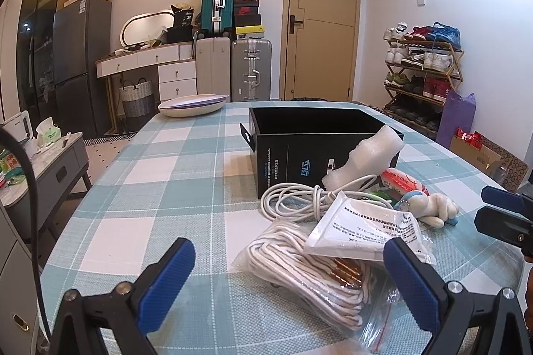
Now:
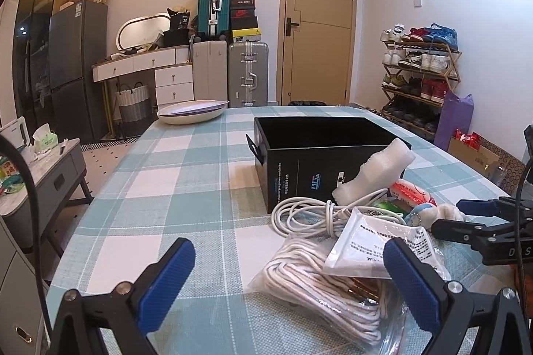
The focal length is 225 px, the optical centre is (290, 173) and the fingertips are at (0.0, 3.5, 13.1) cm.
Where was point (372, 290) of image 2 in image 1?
[355, 273]
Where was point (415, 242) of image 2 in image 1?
[401, 226]
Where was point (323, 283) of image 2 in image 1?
[305, 264]
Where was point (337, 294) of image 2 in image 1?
[319, 276]
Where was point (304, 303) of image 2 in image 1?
[286, 284]
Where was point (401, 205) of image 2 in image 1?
[392, 194]
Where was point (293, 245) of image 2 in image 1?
[278, 226]
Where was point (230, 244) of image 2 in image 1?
[218, 226]
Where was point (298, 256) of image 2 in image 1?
[282, 237]
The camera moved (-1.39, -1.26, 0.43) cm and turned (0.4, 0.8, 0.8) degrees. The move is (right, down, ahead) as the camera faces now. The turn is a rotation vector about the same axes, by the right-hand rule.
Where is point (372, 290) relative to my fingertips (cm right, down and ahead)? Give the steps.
Match in image 1: (355, 273)
Lens distortion: too large to triangulate
Depth ≈ 13.7 cm
Right of the camera ≈ 5.8 cm
Down from the camera ≈ 8.3 cm
Offset = (right, down, depth) - fingertips = (5.8, 8.3, 13.7) - (0.0, 3.5, 13.1) = (5.8, 4.8, 0.6) cm
Between the fingers? no
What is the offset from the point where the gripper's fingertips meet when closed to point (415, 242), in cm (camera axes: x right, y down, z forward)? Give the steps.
Match in image 1: (401, 226)
Lens distortion: too large to triangulate
Depth ≈ 14.5 cm
Right of the camera ≈ 9.5 cm
Down from the camera ≈ 5.1 cm
Offset = (right, down, depth) - fingertips = (9.5, 5.1, 14.5) - (0.0, 3.5, 13.1) = (9.5, 1.6, 1.4) cm
Between the fingers? no
